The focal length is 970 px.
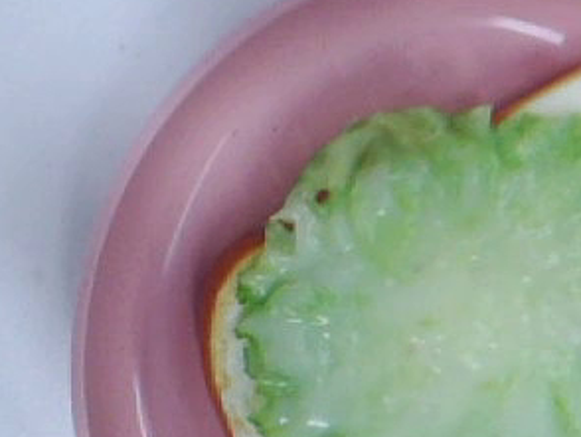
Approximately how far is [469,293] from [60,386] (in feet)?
0.371

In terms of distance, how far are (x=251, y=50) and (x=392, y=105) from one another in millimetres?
45

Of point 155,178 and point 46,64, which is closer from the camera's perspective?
point 155,178

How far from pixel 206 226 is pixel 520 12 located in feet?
0.328

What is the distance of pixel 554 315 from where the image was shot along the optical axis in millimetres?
244

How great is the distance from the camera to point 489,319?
242 mm

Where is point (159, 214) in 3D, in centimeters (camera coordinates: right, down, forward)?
(-3.3, -0.1, 25.0)

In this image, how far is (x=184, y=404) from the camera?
0.847ft

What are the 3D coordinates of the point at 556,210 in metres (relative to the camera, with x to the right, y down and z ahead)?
(0.067, -0.002, 0.244)

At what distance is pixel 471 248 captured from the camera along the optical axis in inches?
9.53

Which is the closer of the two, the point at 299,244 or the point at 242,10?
the point at 299,244

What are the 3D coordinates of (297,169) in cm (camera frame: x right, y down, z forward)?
(0.2, -1.3, 26.3)

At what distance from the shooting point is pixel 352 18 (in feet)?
0.814

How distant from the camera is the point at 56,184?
26.7 centimetres

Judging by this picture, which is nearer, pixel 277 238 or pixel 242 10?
pixel 277 238

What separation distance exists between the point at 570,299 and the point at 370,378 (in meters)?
0.055

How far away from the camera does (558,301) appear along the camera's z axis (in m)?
0.244

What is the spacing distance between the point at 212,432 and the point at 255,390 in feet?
0.088

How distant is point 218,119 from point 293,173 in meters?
0.026

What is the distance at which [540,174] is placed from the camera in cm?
24.3

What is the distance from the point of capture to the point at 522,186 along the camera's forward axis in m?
0.243
